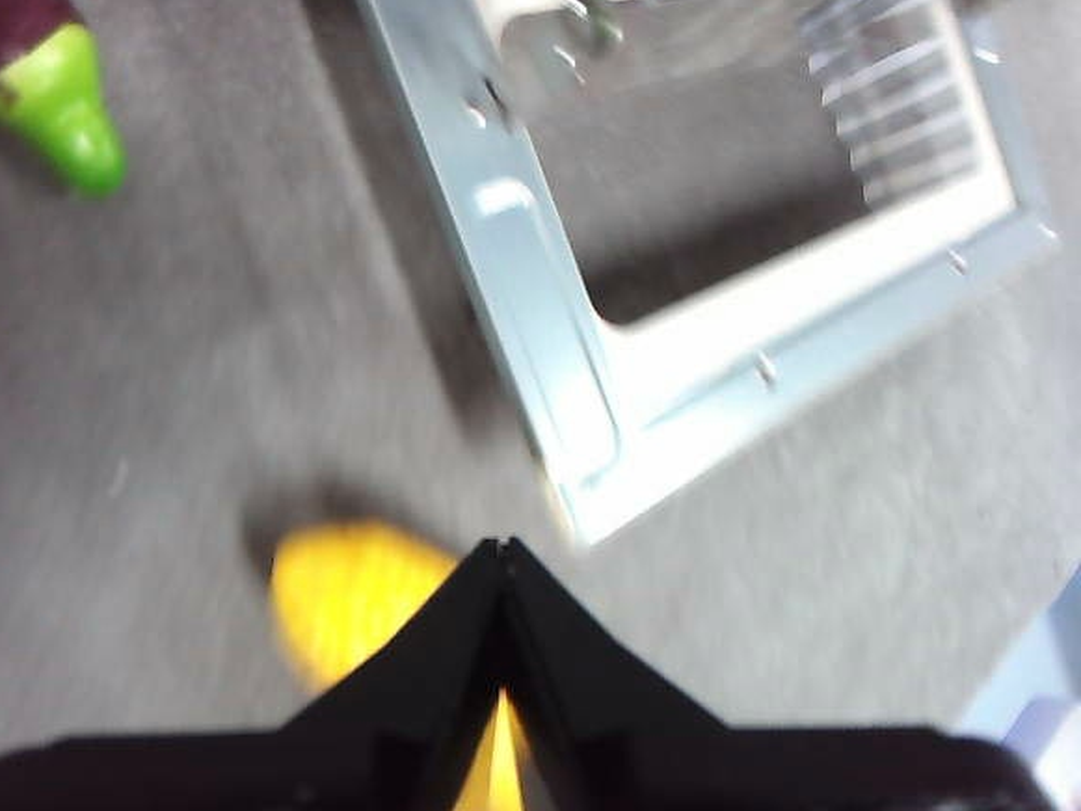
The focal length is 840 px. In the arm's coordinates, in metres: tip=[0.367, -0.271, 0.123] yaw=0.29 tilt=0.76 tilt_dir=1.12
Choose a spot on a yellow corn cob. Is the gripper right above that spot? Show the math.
Yellow corn cob: at (348, 592)
Where the gripper would land: (318, 581)
Error right in the picture ≈ 0.007 m
Error up in the picture ≈ -0.002 m
Picture right, in the arm's axes = (cos(yaw), sin(yaw)) = (cos(0.29), sin(0.29)) = (0.958, 0.286)
Picture up, in the arm's axes = (-sin(yaw), cos(yaw)) = (-0.286, 0.958)
Move = error right × picture right + error up × picture up = 0.007 × (0.958, 0.286) + (-0.002) × (-0.286, 0.958) = (0.007, 0.000) m
Goal = tip + move = (0.367, -0.271) + (0.007, 0.000) = (0.374, -0.271) m
Distance to move = √(0.007² + 0.000²) = 0.007 m
Lined up (within 0.02 m)? 0.007 < 0.02, so yes
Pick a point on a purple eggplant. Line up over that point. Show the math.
Purple eggplant: at (21, 21)
Where the gripper would land: (318, 581)
Error right in the picture ≈ -0.066 m
Error up in the picture ≈ 0.111 m
Picture right, in the arm's axes = (cos(yaw), sin(yaw)) = (cos(0.29), sin(0.29)) = (0.958, 0.286)
Picture up, in the arm's axes = (-sin(yaw), cos(yaw)) = (-0.286, 0.958)
Move = error right × picture right + error up × picture up = -0.066 × (0.958, 0.286) + 0.111 × (-0.286, 0.958) = (-0.095, 0.087) m
Goal = tip + move = (0.367, -0.271) + (-0.095, 0.087) = (0.272, -0.184) m
Distance to move = √((-0.095)² + 0.087²) = 0.129 m
Lined up already (within 0.02 m)? 0.129 ≥ 0.02, so no
